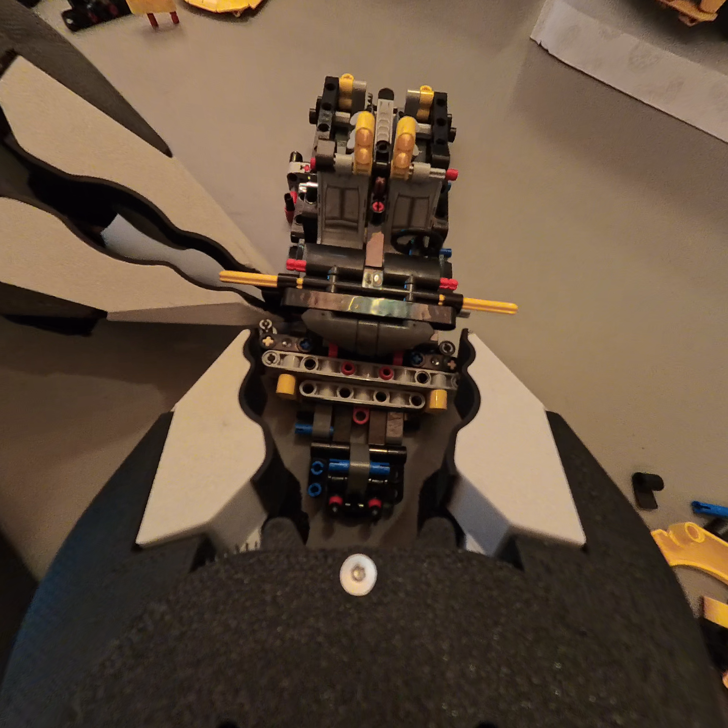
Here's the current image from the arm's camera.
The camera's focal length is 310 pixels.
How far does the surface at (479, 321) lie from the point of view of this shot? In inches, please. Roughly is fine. The depth of the surface at (479, 321) is 7 in.
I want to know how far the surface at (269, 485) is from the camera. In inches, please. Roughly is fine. Relative to the camera, the surface at (269, 485) sits at a depth of 3 in.
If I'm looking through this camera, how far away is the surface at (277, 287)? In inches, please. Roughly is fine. The camera is separated from the surface at (277, 287) by 5 in.
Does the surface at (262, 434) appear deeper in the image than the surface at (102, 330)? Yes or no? No.
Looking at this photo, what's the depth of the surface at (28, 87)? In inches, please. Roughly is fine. The surface at (28, 87) appears at a camera distance of 4 in.
